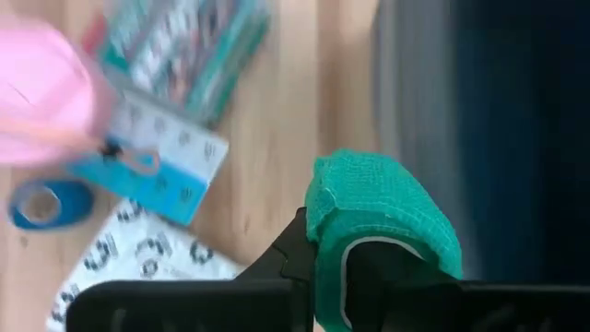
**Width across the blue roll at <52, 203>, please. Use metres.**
0.041m

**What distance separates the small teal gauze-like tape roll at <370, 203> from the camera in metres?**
0.084m

